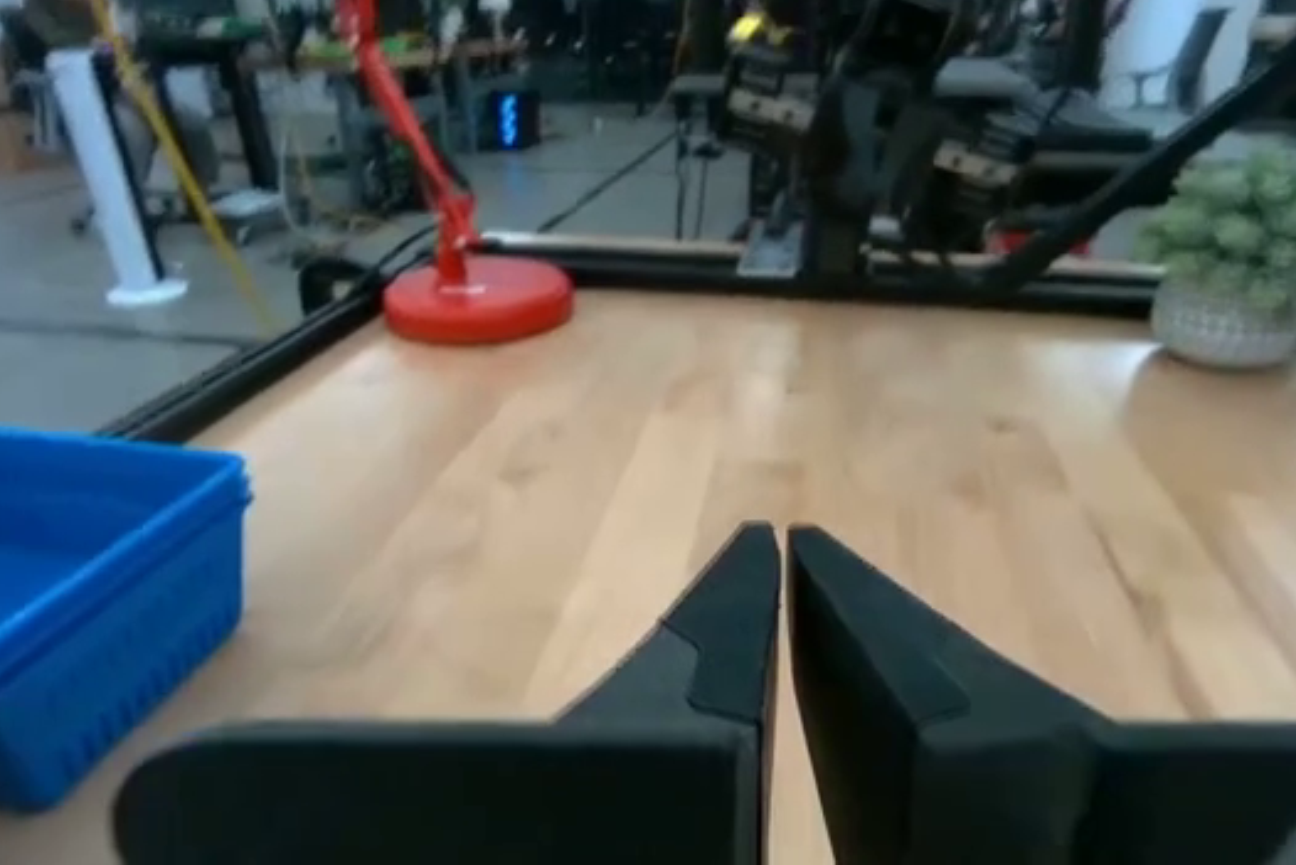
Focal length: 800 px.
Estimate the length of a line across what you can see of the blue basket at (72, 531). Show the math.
Actual size: about 12.7 cm
Opposite edges: (54, 802), (79, 438)
Size in pixels = sqrt((79 - 54)^2 + (802 - 438)^2) = 365 px
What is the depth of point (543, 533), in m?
0.37
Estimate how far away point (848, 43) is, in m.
0.46
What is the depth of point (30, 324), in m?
2.87
